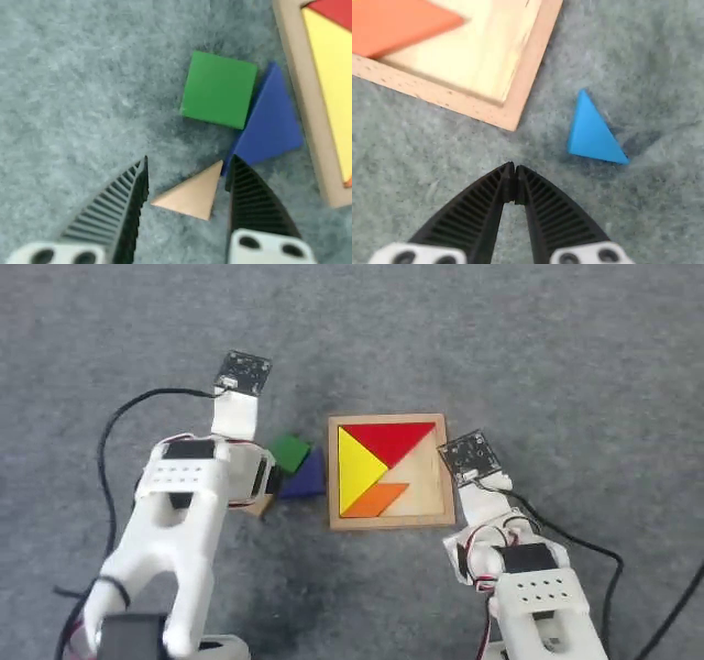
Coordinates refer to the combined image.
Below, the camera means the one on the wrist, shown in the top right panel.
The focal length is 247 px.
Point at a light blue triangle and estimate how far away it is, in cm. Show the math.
Position in the image: (590, 135)
Edges: (567, 149), (607, 125)
Size in pixels = √((607 - 567)² + (149 - 125)²) = 47 px
Actual size ≈ 2.4 cm
Distance from the camera = focal length · actual size / size in pixels = 247 · 2.4 / 47 = 12.6 cm
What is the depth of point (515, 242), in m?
0.137
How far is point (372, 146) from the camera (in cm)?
12.6
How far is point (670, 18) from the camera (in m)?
0.139
